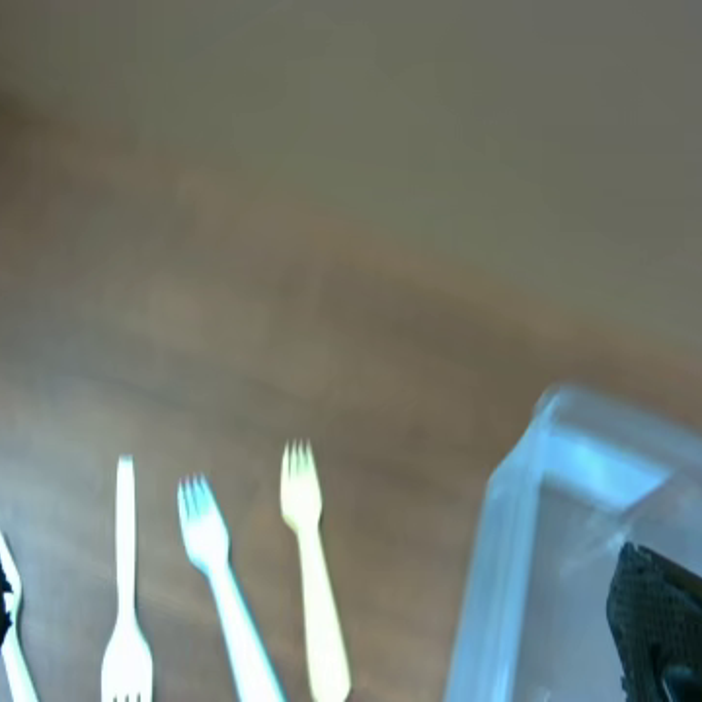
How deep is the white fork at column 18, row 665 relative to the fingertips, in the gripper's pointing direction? 16.0 cm
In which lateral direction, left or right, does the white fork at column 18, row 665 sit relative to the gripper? Left
